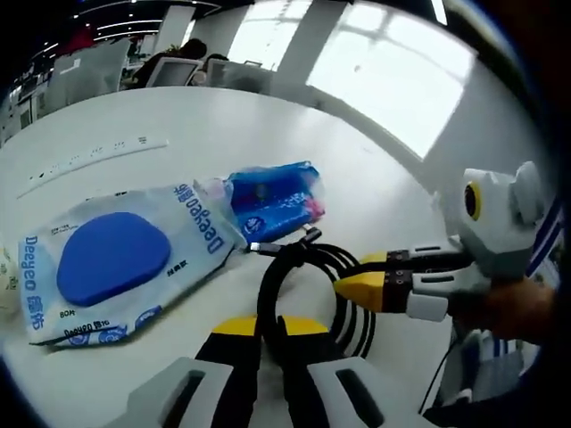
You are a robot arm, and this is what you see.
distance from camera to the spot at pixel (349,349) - 13.4 centimeters
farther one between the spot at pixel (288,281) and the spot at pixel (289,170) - the spot at pixel (289,170)
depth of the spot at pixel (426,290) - 8.9 centimeters
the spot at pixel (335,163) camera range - 41.6 centimeters
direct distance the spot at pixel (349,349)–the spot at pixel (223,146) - 33.0 centimeters
